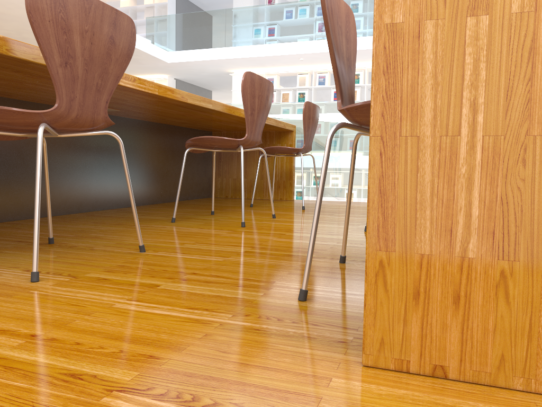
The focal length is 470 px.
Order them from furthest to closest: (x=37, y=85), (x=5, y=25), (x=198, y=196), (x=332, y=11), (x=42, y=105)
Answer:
(x=5, y=25) > (x=198, y=196) > (x=42, y=105) > (x=37, y=85) > (x=332, y=11)

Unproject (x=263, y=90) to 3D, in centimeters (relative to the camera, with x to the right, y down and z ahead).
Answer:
(-3, -54, 224)

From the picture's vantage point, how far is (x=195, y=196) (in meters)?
3.76

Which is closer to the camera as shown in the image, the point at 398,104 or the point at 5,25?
the point at 398,104

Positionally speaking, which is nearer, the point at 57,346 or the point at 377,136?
the point at 377,136

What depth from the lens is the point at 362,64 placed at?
9398 mm

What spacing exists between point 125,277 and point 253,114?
126 centimetres

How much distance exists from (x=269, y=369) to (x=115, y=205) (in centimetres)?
241

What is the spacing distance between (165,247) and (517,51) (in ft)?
3.98

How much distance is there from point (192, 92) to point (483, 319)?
1203 cm

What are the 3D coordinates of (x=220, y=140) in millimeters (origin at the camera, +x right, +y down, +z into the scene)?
(-230, -285, 2135)

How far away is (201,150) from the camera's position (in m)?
2.40

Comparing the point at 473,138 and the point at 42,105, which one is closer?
the point at 473,138

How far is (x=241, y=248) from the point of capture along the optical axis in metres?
1.55

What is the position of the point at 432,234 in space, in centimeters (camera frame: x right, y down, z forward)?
(21, 4, 60)

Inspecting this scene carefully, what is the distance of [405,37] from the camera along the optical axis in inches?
23.3

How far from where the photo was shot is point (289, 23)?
28.6 ft

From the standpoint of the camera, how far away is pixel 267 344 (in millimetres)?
716

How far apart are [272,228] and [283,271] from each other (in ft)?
2.77

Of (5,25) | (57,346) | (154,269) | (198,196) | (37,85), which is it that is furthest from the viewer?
(5,25)

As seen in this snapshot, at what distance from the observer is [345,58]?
1146mm

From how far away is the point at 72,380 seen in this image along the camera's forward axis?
0.59 meters

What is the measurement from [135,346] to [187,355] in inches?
3.5
